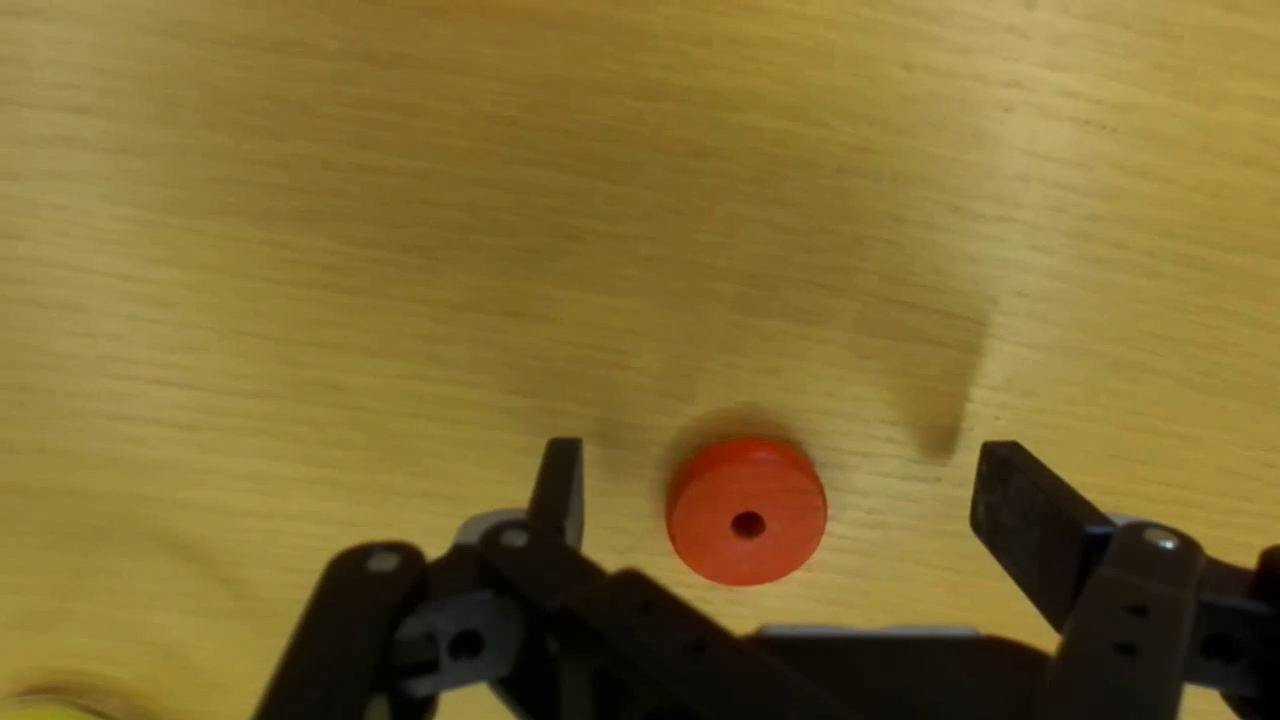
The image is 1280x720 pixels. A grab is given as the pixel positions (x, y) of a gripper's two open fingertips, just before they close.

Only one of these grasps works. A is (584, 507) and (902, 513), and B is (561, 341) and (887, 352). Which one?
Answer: A

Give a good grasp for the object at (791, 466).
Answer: [[624, 534], [870, 484]]

